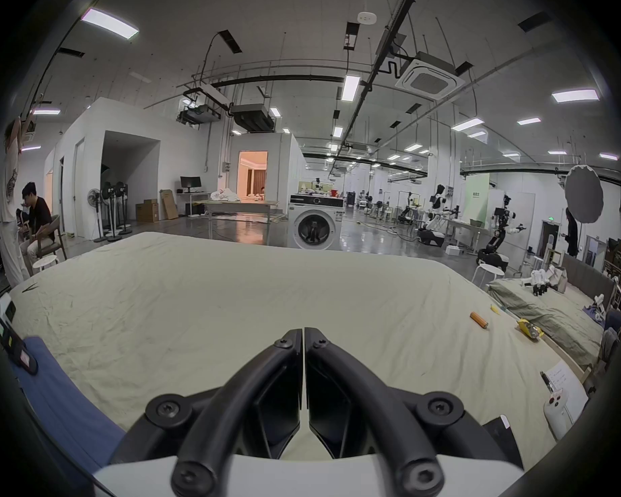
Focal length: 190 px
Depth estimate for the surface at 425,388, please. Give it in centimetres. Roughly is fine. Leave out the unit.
24
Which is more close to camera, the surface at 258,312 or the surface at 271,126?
surface at 258,312
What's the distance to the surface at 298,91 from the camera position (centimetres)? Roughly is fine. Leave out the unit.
614
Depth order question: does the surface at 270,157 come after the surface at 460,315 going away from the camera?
Yes.
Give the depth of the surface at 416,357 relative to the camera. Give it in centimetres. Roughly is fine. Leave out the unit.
32
